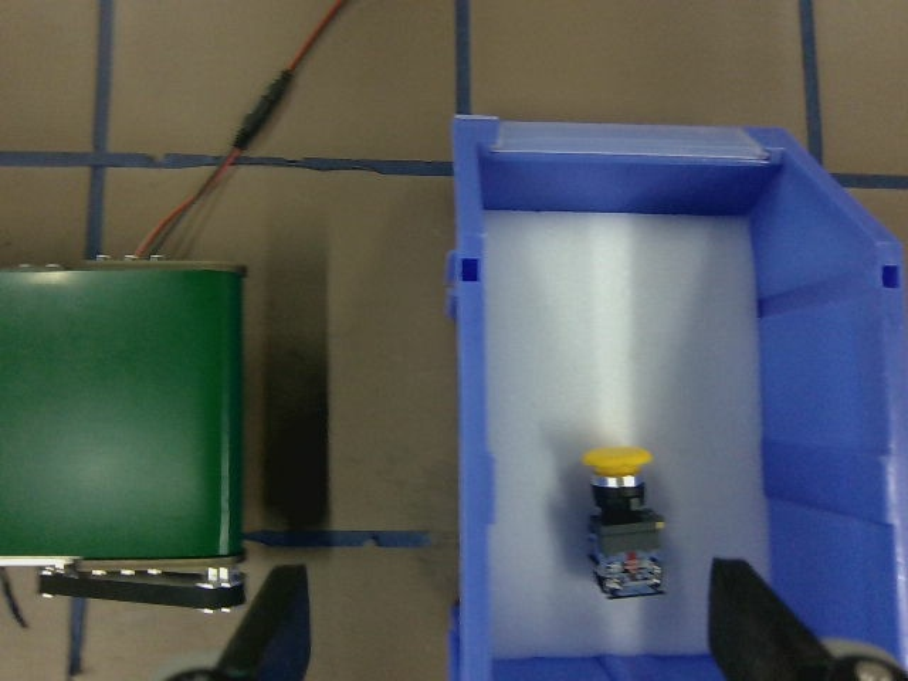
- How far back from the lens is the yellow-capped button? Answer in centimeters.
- 36.6 cm
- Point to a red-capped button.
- I can't answer that: there isn't a red-capped button in the photo.
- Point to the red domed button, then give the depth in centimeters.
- This image doesn't seem to have a red domed button in it.
